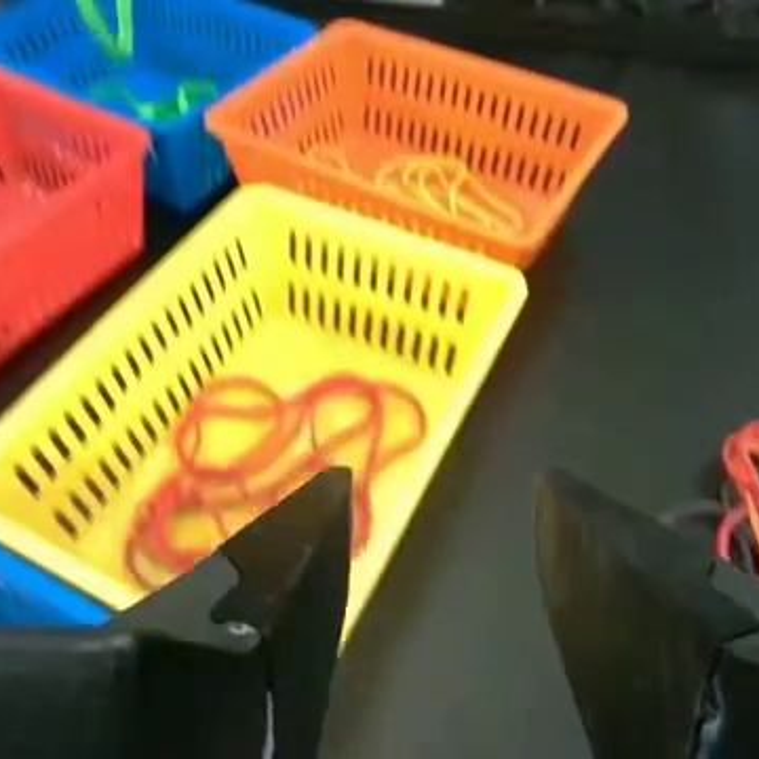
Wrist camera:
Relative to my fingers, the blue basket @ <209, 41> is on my left.
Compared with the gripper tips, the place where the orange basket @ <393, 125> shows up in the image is higher.
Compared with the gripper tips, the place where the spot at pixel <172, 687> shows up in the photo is lower.
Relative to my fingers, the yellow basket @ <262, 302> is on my left.
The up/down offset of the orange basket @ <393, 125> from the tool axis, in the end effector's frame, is 6 cm up.
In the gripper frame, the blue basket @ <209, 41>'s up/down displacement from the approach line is 11 cm up.
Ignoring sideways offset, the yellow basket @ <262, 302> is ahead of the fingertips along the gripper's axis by 18 cm.
